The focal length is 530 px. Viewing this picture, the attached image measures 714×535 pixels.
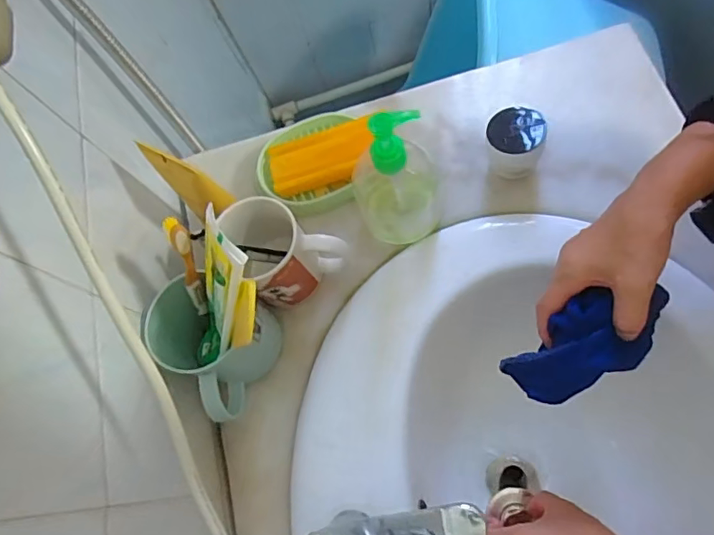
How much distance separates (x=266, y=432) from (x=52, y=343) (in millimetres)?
227

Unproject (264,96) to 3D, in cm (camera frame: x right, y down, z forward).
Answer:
(-23.3, -44.2, 137.7)

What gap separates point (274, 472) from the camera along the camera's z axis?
519 mm

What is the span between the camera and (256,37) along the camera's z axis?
1.264 m

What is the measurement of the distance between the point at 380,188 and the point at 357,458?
26.2cm

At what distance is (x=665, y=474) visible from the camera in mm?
517

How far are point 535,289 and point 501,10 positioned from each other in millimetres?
727

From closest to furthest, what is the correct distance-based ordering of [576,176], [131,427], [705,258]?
[131,427]
[705,258]
[576,176]

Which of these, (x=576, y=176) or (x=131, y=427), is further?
(x=576, y=176)

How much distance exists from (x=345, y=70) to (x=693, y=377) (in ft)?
3.841

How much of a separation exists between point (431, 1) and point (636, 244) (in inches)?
45.33

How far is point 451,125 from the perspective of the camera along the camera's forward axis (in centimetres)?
59.6

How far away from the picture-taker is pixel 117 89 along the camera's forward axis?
0.568 m

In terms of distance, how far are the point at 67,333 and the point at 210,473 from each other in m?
0.201

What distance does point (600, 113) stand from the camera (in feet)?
1.843

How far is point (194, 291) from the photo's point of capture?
47.6 centimetres

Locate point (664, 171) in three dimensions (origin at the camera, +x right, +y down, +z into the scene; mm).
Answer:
(213, -66, 344)

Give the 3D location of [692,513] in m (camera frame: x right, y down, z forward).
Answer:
(0.330, 0.241, 0.497)

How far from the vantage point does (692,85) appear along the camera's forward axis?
0.844 meters

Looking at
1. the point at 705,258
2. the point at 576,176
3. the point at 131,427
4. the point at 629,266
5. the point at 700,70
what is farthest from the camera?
the point at 700,70

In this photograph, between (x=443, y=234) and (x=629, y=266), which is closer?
(x=629, y=266)

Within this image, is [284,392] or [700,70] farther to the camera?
[700,70]

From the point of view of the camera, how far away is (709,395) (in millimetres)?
498
